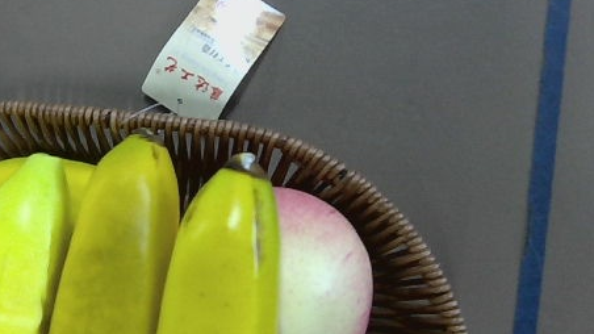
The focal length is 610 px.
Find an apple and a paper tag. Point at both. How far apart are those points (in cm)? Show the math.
Apple: at (326, 293), depth ~ 21.5 cm
Paper tag: at (197, 70), depth ~ 30.1 cm
Offset in the image plane ~ 10.2 cm
Depth offset = 30.1 - 21.5 = 8.6 cm
Total distance = sqrt(offset in the image plane**2 + depth offset**2) = sqrt(10.2**2 + 8.6**2) = 13.3 cm
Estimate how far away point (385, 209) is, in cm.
25.0
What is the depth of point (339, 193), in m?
0.258
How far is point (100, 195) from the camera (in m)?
0.216
